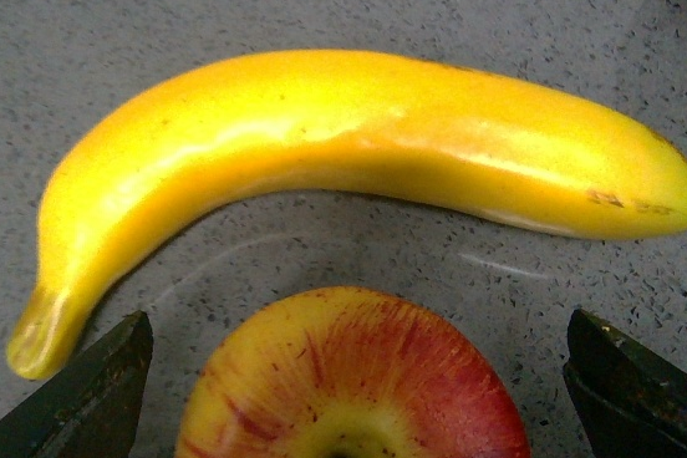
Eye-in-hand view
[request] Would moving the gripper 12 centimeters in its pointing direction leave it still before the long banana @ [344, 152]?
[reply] No
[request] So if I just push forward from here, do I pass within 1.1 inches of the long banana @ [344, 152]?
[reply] Yes
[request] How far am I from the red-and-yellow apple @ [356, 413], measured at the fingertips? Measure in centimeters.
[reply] 2.5
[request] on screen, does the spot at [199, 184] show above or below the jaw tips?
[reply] Above
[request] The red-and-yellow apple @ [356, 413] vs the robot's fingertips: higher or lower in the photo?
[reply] Lower
